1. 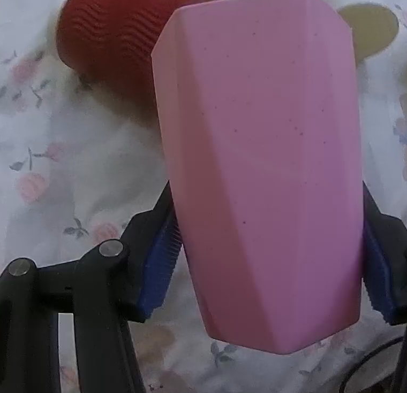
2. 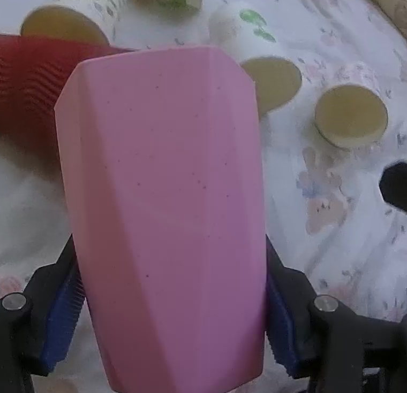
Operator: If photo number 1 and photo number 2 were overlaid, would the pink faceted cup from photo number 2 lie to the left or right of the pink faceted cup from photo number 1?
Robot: left
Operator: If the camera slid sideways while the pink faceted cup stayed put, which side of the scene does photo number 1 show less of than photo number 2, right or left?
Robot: right
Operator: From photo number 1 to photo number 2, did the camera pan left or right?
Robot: right
